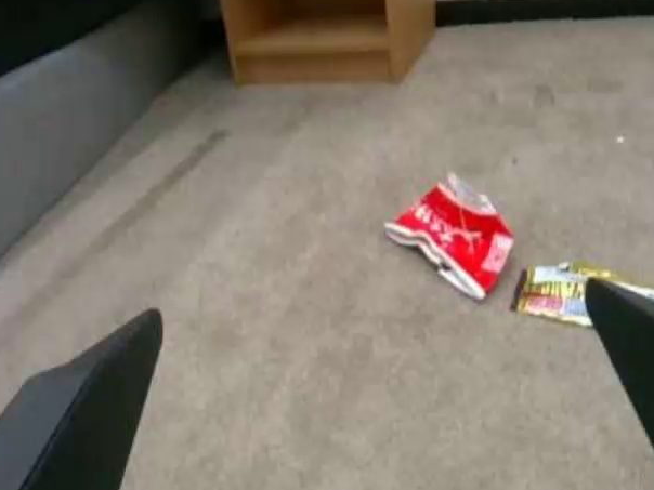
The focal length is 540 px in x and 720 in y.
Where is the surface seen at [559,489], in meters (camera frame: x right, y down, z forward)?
(0.177, 0.140, 0.405)

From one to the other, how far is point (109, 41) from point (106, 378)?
43.31 inches

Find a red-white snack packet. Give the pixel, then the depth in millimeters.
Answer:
(454, 238), 648 millimeters

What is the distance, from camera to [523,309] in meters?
0.552

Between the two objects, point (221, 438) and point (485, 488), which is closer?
point (485, 488)

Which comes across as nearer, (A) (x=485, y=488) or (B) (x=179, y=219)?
(A) (x=485, y=488)

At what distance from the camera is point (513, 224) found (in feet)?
2.185

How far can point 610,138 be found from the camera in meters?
0.783

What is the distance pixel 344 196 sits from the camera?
79.3 centimetres

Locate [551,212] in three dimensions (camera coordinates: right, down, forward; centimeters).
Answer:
(28.3, -3.1, 67.2)

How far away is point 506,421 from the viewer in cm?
45.8

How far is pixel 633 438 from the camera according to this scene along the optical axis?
1.393ft

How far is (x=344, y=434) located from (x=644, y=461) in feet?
0.788

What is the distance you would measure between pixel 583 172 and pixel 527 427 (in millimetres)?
381

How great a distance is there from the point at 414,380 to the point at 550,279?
6.91 inches

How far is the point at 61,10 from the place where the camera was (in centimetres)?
91.6

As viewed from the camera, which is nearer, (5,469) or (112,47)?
(5,469)

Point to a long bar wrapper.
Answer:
(572, 290)

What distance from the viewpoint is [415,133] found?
2.980 ft
